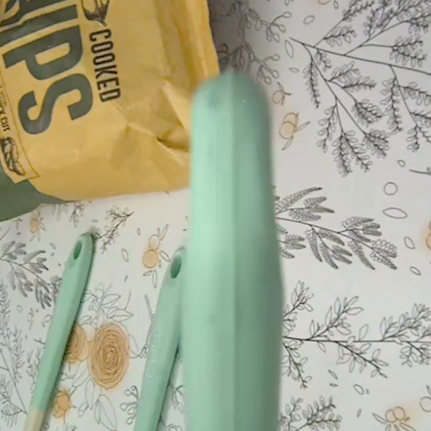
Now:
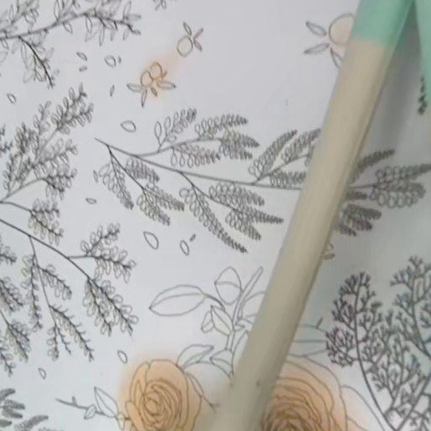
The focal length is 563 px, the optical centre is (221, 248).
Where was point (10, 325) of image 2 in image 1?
out of view
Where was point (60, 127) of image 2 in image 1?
[310, 423]
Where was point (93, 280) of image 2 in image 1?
out of view
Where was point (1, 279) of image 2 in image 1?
out of view
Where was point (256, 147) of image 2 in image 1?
out of view
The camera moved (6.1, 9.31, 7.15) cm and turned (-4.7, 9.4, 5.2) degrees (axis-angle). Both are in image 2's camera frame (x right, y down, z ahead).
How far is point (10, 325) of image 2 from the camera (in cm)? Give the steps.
In image 1: out of view, so can't triangulate
Depth ≈ 20.9 cm
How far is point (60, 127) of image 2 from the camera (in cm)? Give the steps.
In image 1: (310, 423)
Lens distortion: small, but non-square pixels can throw off triangulation
Depth ≈ 20.1 cm
